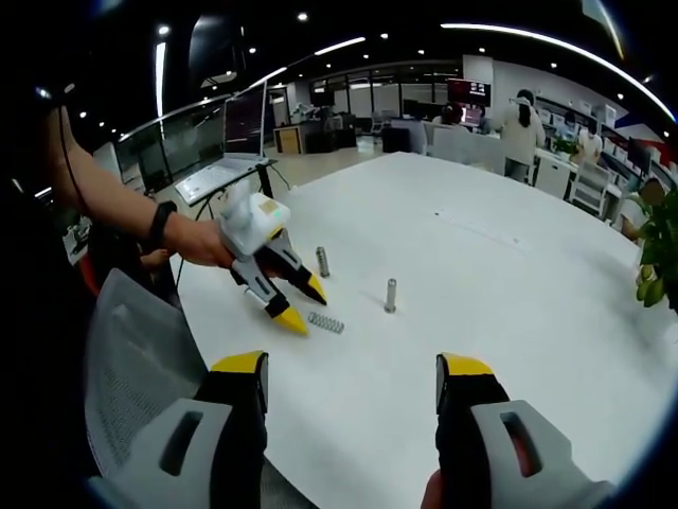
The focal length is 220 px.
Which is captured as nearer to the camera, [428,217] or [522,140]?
[428,217]

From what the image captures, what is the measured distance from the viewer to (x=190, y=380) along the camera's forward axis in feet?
0.788

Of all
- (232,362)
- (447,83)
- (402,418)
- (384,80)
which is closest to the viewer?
(232,362)

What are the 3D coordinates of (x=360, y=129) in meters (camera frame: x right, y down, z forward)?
(0.329, -3.218, 4.921)

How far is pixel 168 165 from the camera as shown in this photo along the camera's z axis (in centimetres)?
398.2

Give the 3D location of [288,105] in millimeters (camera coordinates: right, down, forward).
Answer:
(-1608, -4211, 4950)

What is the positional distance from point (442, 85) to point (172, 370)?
6314mm

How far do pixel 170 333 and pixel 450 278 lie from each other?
49.5cm

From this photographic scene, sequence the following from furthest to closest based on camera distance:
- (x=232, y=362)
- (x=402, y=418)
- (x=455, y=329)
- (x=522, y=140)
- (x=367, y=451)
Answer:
1. (x=522, y=140)
2. (x=455, y=329)
3. (x=402, y=418)
4. (x=367, y=451)
5. (x=232, y=362)

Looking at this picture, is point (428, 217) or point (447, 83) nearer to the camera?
point (428, 217)

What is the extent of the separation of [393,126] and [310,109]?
79.63 inches

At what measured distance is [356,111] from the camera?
501.5 cm

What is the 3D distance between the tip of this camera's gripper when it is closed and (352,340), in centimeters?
16.8

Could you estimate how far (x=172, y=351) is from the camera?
25.1 cm

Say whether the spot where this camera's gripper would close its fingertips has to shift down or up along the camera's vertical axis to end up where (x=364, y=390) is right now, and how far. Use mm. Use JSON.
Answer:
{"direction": "down", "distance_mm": 91}

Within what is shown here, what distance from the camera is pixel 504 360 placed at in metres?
0.226

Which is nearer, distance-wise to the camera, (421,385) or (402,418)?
(402,418)

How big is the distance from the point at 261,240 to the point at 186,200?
409 millimetres

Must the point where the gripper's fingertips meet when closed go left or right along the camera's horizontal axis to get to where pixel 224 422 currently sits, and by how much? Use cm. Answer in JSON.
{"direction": "left", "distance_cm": 4.2}

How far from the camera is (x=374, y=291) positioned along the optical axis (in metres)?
0.356

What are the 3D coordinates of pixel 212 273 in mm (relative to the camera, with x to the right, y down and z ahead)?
(-296, 30, 428)

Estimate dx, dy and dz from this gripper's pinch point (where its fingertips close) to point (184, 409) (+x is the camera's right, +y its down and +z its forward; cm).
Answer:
(-5.9, -1.1, -7.8)

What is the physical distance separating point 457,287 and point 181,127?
6589mm

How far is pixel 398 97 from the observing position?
4.497 meters

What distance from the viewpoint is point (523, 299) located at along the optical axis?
0.297 m

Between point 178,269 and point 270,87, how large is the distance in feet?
21.132

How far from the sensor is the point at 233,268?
0.247m
